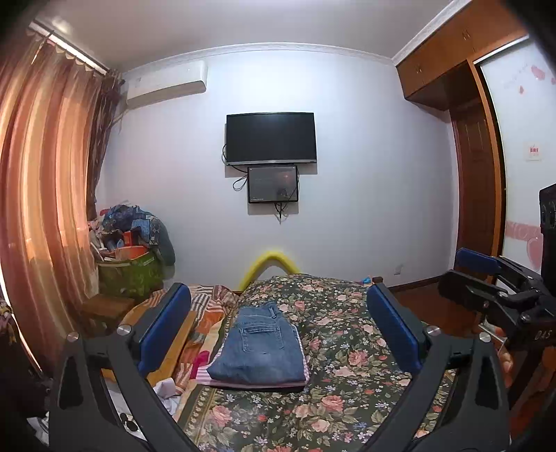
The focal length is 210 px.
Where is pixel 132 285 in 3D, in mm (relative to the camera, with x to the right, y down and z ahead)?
(-1102, 459, 1288)

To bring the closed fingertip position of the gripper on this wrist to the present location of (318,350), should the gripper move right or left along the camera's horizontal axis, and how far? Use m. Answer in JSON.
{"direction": "right", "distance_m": 0.118}

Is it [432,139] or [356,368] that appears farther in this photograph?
[432,139]

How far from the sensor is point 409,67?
137.4 cm

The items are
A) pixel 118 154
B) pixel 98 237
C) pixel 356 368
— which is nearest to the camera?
pixel 356 368

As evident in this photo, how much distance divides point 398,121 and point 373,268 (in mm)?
1499

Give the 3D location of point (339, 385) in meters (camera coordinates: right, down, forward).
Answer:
(0.144, 0.383, 0.386)

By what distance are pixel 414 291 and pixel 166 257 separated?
8.164ft

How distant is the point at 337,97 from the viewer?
166.4cm

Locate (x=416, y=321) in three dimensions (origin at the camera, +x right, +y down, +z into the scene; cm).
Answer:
(6.4, 4.5, 7.6)

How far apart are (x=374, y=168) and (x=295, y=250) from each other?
1.043 m

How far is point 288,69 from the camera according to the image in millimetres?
1600

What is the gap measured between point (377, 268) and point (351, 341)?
1556mm

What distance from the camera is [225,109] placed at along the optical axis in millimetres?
1627

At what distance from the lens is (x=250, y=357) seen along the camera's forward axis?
0.448 meters

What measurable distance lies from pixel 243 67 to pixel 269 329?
2.051m

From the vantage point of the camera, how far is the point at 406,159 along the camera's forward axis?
1.780 meters

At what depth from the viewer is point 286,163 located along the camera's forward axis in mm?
1655

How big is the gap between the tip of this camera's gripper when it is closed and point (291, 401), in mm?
453

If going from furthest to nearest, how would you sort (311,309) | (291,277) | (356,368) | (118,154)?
(118,154)
(291,277)
(311,309)
(356,368)

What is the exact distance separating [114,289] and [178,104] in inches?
66.90

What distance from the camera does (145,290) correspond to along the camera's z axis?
1366 mm

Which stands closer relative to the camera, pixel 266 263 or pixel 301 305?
pixel 301 305

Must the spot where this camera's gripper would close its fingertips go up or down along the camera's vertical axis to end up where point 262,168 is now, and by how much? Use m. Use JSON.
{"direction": "up", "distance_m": 0.472}

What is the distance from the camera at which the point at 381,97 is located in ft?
5.512

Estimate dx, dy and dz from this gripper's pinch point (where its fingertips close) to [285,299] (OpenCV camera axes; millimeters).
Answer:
(28, 296, 767)

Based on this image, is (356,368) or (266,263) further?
(266,263)
